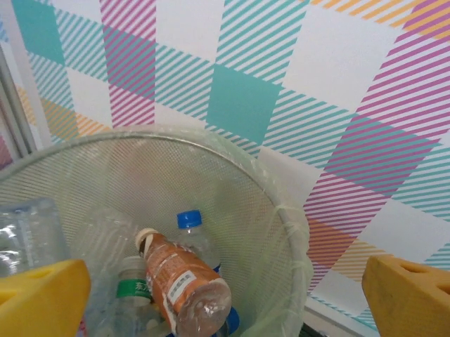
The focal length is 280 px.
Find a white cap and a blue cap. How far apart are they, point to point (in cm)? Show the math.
White cap: pixel (131, 262), depth ≈ 33.2 cm
Blue cap: pixel (190, 219), depth ≈ 34.6 cm
Offset across the image ≈ 8.6 cm
Depth offset = 34.6 - 33.2 = 1.4 cm
Distance = sqrt(offset across the image^2 + depth offset^2) = sqrt(8.6^2 + 1.4^2) = 8.7 cm
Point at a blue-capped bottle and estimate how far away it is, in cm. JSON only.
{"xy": [193, 236], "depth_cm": 34.3}
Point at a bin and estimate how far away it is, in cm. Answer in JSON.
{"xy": [153, 175], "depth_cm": 33.4}
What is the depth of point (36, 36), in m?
0.442
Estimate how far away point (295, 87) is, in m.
0.317
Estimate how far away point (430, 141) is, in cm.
29.0
